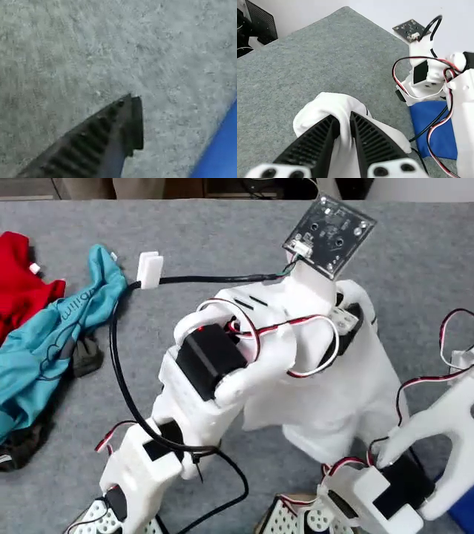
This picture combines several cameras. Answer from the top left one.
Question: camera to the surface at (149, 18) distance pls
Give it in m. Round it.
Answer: About 0.23 m from the camera.

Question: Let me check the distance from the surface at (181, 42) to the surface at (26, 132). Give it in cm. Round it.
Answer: My estimate is 10 cm.

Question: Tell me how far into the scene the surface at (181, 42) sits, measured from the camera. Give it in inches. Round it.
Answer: That's 9 in.

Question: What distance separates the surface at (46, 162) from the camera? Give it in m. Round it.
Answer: I'd say 0.10 m.

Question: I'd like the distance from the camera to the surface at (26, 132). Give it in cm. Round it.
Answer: I'd estimate 24 cm.

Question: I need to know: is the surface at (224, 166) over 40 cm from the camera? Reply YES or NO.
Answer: NO.

